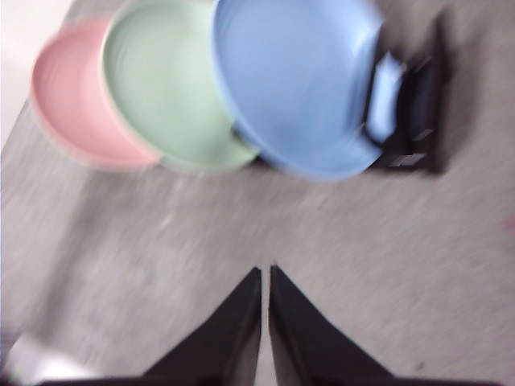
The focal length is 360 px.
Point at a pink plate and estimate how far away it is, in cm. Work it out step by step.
Location: (70, 102)
Edges: (59, 32), (109, 168)
Apparent span = √((109 − 59)² + (168 − 32)²) = 145 px
Real span ≈ 17.6 cm
Distance = focal length × real span / apparent span = 360 × 17.6 / 145 = 43.7 cm
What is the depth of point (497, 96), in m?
0.326
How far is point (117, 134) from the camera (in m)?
0.472
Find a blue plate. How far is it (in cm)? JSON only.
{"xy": [294, 59], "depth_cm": 33.3}
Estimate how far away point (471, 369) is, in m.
0.269
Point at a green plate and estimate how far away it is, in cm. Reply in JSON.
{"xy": [156, 62], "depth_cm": 38.2}
